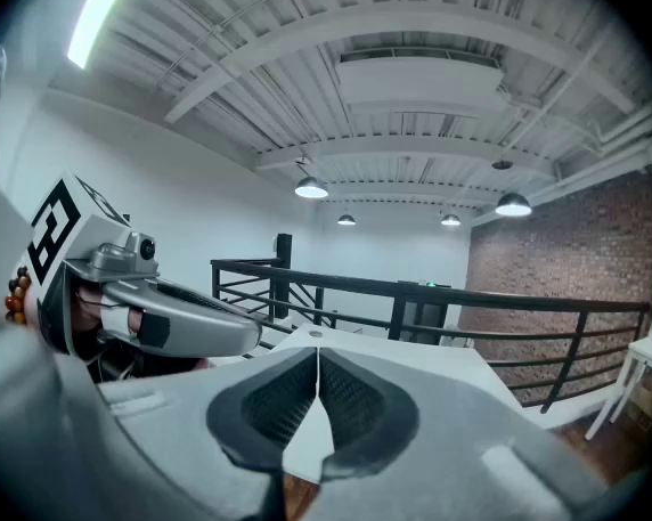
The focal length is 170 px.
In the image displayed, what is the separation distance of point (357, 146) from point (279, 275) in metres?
2.349

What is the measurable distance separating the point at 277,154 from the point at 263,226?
1.481 metres

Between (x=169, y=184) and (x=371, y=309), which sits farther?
(x=371, y=309)

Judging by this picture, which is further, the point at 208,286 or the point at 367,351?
the point at 208,286

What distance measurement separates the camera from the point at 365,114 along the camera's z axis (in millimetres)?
1820

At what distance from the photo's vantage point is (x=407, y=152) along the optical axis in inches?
82.65

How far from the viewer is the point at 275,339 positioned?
1876mm

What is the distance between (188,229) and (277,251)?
136.6cm

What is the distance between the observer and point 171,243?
1.825 m

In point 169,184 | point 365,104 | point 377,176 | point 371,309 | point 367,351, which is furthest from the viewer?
point 371,309

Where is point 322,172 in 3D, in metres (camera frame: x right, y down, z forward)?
(-0.080, -2.000, 3.668)

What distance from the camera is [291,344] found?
58.2 cm

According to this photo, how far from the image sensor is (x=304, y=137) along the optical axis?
2.435 m

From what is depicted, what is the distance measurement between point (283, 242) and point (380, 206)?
4.207 m

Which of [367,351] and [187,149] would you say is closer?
[367,351]

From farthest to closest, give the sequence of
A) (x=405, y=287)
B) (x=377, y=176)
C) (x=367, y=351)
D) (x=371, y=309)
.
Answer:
1. (x=371, y=309)
2. (x=377, y=176)
3. (x=405, y=287)
4. (x=367, y=351)

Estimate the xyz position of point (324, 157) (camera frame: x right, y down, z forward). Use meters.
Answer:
(-0.018, -1.669, 2.558)

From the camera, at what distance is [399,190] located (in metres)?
3.790

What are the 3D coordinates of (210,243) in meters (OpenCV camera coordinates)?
(-1.837, -0.277, 2.409)

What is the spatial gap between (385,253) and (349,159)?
3.386 meters

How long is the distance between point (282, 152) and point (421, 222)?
14.881 ft

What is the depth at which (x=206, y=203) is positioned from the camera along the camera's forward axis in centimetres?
223.9

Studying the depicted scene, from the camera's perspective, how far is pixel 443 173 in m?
2.970
